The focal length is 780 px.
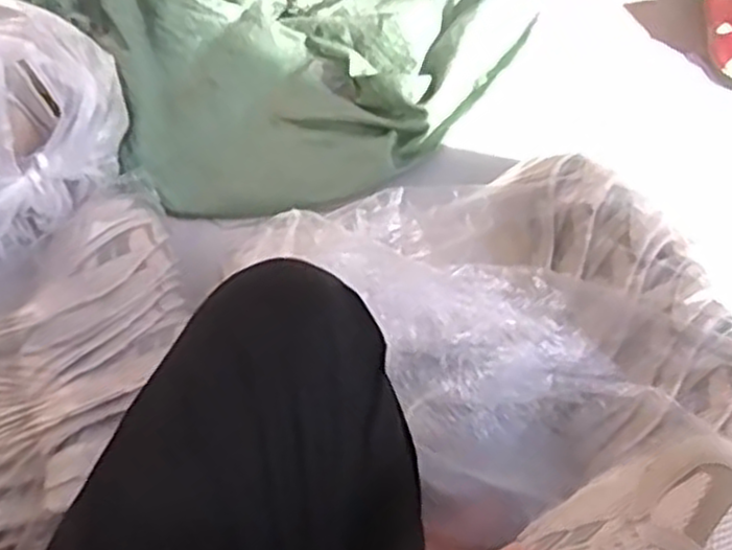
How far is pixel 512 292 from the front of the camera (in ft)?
2.45

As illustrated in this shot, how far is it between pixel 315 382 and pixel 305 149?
617mm

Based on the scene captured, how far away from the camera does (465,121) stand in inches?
39.46

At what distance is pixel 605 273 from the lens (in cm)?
76.6

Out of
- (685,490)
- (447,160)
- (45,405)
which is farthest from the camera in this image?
(447,160)

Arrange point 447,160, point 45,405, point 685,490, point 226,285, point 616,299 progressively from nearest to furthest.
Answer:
point 685,490 → point 226,285 → point 45,405 → point 616,299 → point 447,160

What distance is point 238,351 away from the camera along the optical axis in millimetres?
460

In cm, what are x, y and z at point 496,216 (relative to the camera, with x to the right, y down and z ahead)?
(14.0, -6.2, 82.9)

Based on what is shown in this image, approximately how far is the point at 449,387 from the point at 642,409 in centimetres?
19.8

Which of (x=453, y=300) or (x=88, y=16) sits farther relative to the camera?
(x=88, y=16)

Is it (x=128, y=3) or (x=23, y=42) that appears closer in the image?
(x=23, y=42)

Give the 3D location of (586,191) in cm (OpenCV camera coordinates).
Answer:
(22.6, -8.5, 78.9)

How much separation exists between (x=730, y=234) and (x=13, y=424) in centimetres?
81.5

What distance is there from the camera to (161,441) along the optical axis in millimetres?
438

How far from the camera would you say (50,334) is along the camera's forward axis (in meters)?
0.73

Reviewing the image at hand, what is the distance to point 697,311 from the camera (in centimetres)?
71.4

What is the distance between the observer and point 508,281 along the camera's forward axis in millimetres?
750

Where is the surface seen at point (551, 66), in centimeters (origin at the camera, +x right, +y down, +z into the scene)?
(25.2, -28.1, 105.2)

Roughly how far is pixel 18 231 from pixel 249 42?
1.375 ft

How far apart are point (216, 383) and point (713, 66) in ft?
2.83

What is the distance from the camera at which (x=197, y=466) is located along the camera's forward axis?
0.42 metres

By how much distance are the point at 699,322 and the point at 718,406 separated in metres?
0.08

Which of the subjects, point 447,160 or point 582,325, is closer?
point 582,325
